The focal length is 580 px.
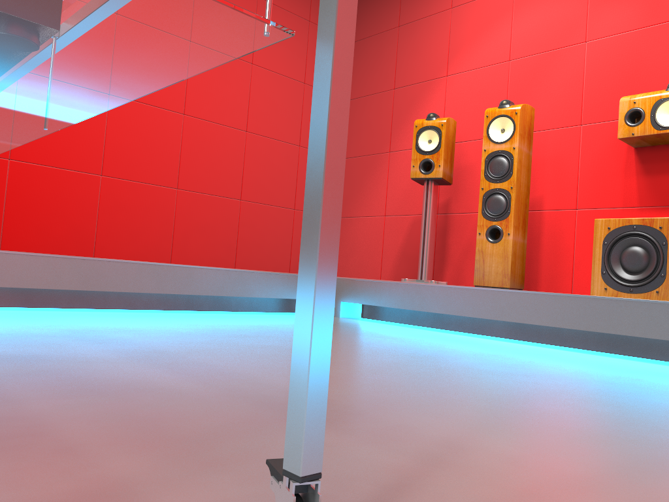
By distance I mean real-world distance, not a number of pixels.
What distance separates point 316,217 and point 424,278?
3.09 m

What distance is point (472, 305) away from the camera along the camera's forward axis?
2926 mm

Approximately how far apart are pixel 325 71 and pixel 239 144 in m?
3.76

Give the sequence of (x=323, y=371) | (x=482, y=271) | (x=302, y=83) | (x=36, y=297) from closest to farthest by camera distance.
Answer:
1. (x=323, y=371)
2. (x=36, y=297)
3. (x=482, y=271)
4. (x=302, y=83)

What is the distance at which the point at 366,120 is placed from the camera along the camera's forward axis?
4.73 metres

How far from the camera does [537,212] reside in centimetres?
356

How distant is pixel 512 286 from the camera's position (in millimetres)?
3107

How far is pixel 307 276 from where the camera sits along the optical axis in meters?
0.50

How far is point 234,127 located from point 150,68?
3.53m

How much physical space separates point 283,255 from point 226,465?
147 inches

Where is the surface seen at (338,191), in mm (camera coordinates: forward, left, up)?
(506, -4, 52)

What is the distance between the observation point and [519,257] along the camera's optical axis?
3181 mm

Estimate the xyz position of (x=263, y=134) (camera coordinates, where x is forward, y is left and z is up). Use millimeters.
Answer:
(4296, 526, 865)

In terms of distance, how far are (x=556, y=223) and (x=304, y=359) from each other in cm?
328

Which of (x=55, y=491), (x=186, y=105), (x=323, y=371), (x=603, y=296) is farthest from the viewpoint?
(x=186, y=105)

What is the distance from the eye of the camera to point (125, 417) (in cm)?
91

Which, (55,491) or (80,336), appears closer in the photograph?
(55,491)

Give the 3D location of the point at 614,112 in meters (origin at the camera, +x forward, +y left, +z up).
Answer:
(3.28, -1.58, 0.79)

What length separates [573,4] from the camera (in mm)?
3513

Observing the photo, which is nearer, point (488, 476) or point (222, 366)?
point (488, 476)

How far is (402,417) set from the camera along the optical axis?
1.05 meters

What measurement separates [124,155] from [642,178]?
9.86 feet

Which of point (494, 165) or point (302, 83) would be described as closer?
point (494, 165)
